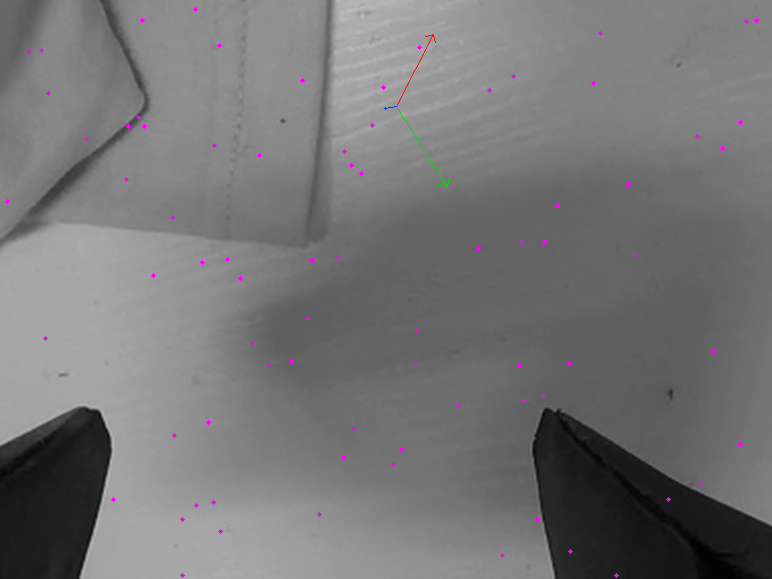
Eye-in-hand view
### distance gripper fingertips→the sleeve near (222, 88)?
7.4 centimetres, roughly.

